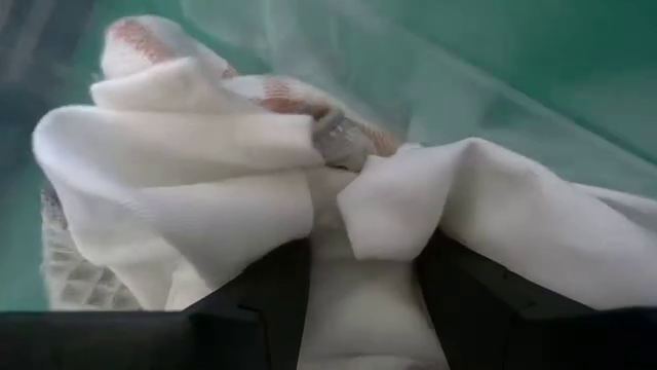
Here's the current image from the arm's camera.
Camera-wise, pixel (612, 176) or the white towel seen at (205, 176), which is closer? white towel seen at (205, 176)
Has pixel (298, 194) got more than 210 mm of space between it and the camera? no
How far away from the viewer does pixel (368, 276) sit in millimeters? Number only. 96
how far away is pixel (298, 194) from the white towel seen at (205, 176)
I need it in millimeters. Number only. 25
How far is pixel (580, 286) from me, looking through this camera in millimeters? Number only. 81
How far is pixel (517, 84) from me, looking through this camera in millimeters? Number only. 151
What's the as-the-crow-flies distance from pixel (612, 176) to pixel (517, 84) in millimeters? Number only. 64
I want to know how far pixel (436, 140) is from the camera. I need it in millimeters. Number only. 154
